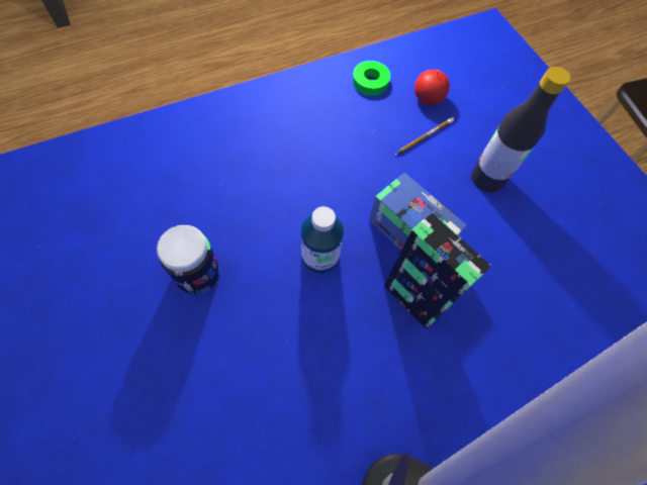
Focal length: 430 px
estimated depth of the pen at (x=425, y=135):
0.781 meters
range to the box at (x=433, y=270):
0.509 meters
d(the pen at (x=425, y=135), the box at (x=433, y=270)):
0.357 meters
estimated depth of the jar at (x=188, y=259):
0.558 meters
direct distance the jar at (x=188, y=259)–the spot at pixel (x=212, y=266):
0.054 meters
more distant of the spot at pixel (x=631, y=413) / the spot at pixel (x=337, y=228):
the spot at pixel (x=337, y=228)
